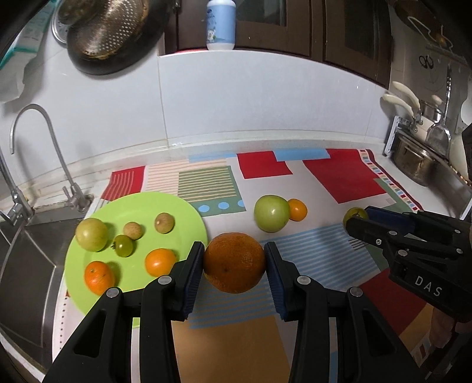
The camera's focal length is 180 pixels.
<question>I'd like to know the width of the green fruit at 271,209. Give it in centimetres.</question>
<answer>Just about 4.7 cm.</answer>
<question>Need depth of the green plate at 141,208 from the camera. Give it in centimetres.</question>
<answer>Roughly 26.9 cm.</answer>
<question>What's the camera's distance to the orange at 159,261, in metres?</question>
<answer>I'd say 0.177 m.</answer>
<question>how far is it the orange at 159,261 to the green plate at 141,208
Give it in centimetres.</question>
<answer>It's about 12.8 cm.</answer>
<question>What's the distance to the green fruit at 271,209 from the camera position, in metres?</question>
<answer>The green fruit at 271,209 sits about 0.224 m away.</answer>
